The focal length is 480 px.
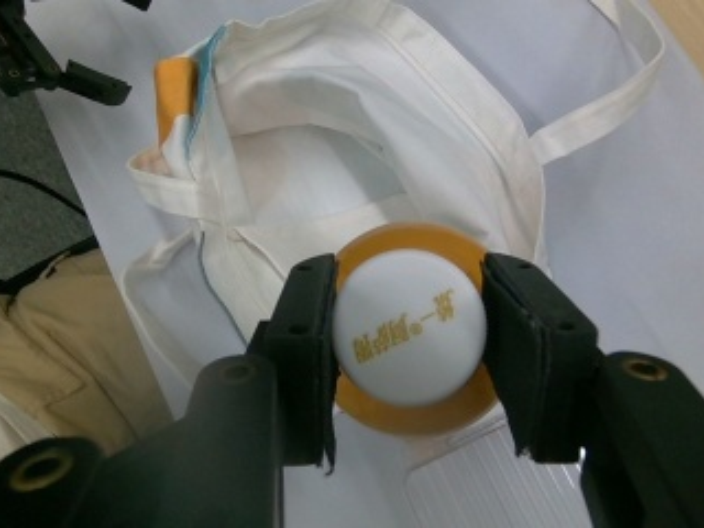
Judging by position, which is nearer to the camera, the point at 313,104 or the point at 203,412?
the point at 203,412

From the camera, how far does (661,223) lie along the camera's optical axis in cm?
36.1

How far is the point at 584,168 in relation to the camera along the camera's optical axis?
0.373 meters

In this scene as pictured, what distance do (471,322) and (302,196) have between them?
1.016 ft

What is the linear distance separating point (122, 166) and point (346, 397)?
0.380m

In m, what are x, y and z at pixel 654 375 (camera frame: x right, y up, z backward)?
(0.045, -0.016, -0.069)

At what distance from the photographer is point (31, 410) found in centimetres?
42.1

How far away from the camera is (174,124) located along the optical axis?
0.317m

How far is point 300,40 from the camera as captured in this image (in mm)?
351

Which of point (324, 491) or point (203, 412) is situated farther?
point (324, 491)

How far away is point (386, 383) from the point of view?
9.1 centimetres

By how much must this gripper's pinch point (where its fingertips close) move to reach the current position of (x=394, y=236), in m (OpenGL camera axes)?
(-0.002, 0.013, -0.003)

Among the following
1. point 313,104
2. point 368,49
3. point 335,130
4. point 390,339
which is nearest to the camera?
point 390,339

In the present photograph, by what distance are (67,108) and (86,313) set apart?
0.189 metres

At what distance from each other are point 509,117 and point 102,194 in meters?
0.334

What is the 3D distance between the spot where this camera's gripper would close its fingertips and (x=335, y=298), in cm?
2.3

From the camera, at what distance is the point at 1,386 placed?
0.436 metres

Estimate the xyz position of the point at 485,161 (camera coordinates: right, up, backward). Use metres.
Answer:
(0.095, 0.073, -0.339)

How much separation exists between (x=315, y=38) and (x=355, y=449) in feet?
1.015

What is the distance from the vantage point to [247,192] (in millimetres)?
389

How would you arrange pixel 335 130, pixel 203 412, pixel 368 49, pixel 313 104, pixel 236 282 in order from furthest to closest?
pixel 335 130
pixel 368 49
pixel 313 104
pixel 236 282
pixel 203 412

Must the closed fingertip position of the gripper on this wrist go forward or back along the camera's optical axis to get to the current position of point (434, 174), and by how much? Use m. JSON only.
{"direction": "forward", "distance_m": 0.179}

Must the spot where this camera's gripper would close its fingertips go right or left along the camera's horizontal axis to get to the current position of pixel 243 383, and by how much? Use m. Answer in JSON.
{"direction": "left", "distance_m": 0.028}

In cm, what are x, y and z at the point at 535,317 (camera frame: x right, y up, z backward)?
(3.0, -0.9, -7.7)

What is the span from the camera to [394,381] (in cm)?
9.1

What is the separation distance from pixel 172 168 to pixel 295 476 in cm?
23.9
